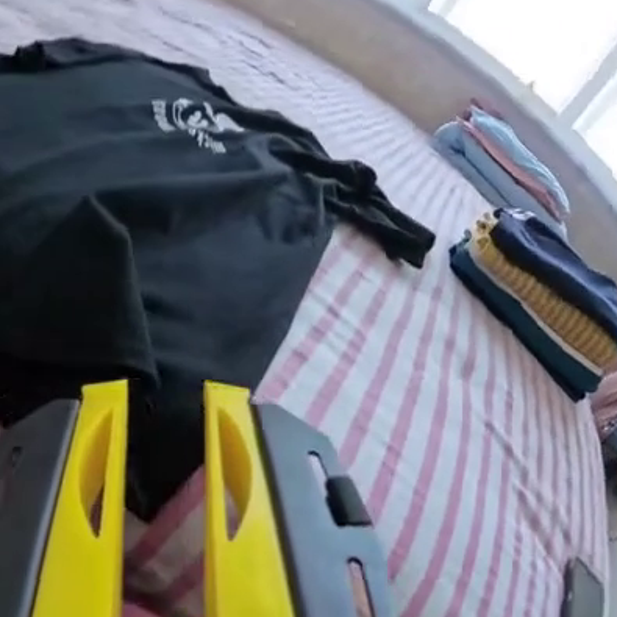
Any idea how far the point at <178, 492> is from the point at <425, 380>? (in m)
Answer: 0.289 meters
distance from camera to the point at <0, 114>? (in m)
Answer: 0.342 meters
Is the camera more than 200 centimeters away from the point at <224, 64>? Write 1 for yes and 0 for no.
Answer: 0
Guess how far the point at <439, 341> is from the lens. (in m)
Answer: 0.525 meters
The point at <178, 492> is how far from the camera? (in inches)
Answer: 9.1 inches
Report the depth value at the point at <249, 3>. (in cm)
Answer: 178.3 centimeters
